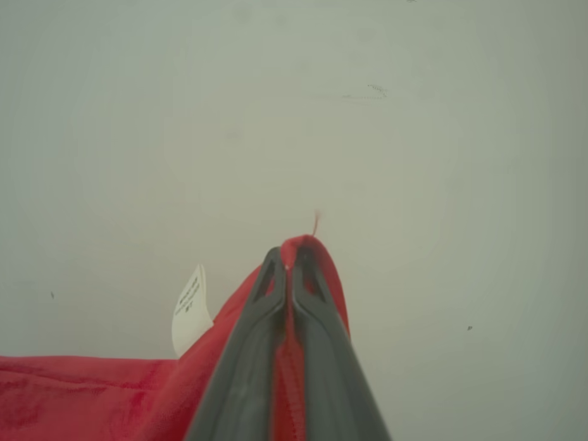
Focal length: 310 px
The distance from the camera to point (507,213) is 40.6 centimeters.
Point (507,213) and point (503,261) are 6.7 centimeters apart.
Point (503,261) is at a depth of 41.5 centimeters.
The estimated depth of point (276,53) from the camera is 42.1 centimeters.
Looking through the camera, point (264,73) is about 42.8 centimeters away.
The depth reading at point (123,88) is 46.4 centimeters.
